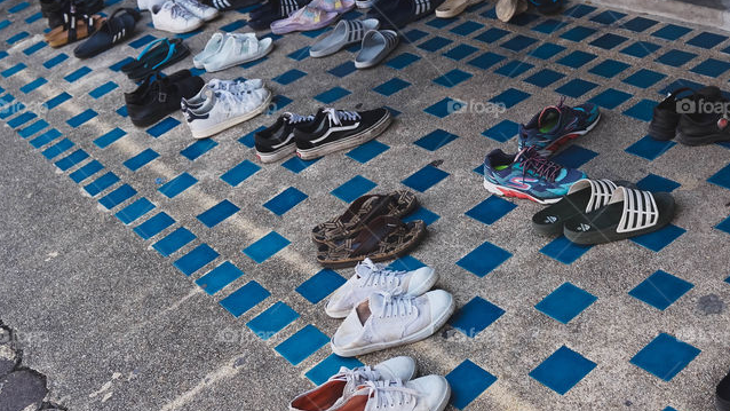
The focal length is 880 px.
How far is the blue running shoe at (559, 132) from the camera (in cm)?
334.8
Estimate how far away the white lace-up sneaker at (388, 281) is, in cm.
274.4
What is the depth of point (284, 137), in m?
3.711
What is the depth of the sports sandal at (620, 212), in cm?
279.7
